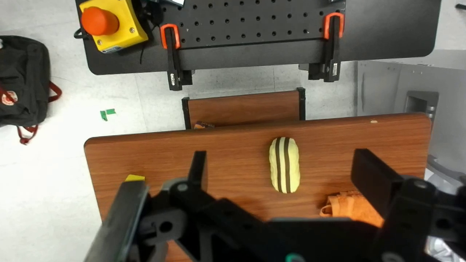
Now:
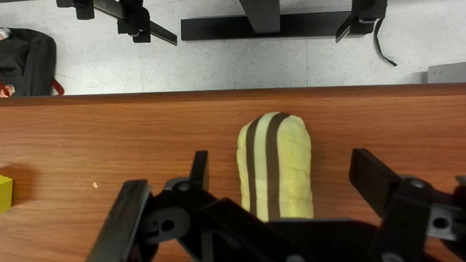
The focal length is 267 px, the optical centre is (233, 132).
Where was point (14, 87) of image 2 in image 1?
[15, 92]
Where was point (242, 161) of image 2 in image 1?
[273, 162]
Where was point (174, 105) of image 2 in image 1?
[234, 137]
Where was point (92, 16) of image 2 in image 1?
[182, 91]
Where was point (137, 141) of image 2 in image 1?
[216, 155]
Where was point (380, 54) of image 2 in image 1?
hidden
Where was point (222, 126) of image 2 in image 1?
[258, 144]
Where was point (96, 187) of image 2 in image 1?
hidden
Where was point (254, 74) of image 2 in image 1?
[233, 69]
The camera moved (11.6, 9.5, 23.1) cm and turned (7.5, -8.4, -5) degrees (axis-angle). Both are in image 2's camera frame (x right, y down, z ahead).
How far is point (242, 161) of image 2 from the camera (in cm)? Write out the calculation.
In image 1: (273, 162)
Lens distortion: small
With the camera's turn undone = (273, 162) rotated by (-7.5, 8.4, 5) degrees = (311, 205)
Shift in x = 311 - 242 = 69 px
Pixels from centre = 311 - 233 = 78 px
Depth = (focal length · move right - pixels from centre · move ahead) / shift = (267 · 11.6 - 78 · 23.1) / 69 = (3097.2 - 1801.8) / 69 = 1295.4 / 69 = 18.8 cm
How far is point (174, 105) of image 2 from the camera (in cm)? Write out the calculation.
In image 1: (234, 137)
Lens distortion: small
With the camera's turn undone = (234, 137) rotated by (-7.5, 8.4, 5) degrees = (272, 174)
Shift in x = 272 - 174 = 98 px
Pixels from centre = 272 - 233 = 39 px
Depth = (focal length · move right - pixels from centre · move ahead) / shift = (267 · 11.6 - 39 · 23.1) / 98 = (3097.2 - 900.9) / 98 = 2196.3 / 98 = 22.4 cm
